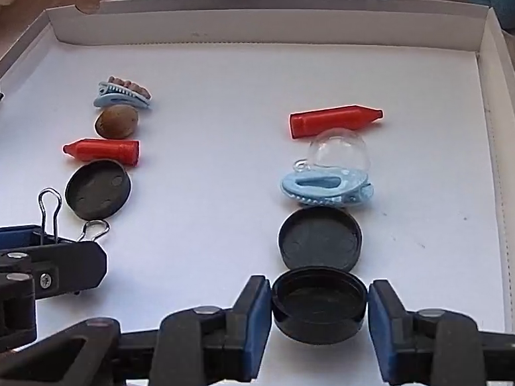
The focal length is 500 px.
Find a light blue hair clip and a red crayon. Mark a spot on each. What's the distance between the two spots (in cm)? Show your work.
Light blue hair clip: pixel (116, 90), depth ≈ 25.7 cm
Red crayon: pixel (311, 123), depth ≈ 24.0 cm
Difference across the image ≈ 11.1 cm
Depth difference = 25.7 − 24.0 = 1.7 cm
Total distance = √(difference across the image² + depth difference²) = √(11.1² + 1.7²) = 11.2 cm
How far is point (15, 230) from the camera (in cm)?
18.1
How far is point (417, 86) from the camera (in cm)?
26.5
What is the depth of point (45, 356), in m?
0.07
